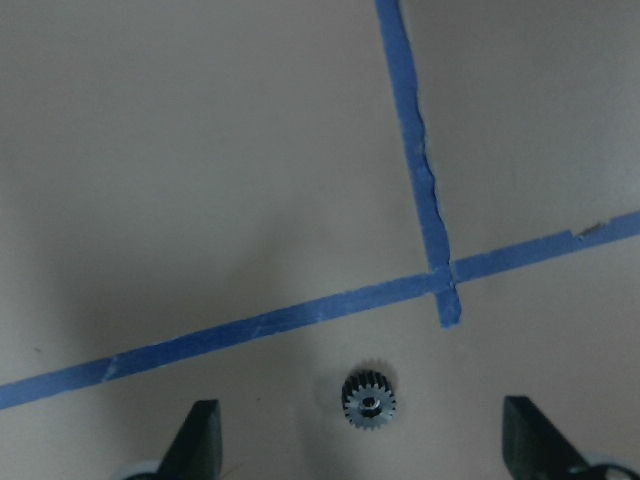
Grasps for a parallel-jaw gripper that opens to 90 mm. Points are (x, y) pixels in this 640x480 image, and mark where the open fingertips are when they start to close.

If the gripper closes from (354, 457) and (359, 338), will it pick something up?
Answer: Yes

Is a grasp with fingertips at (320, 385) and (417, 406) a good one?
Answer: Yes

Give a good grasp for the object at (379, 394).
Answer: [[304, 396], [429, 401]]

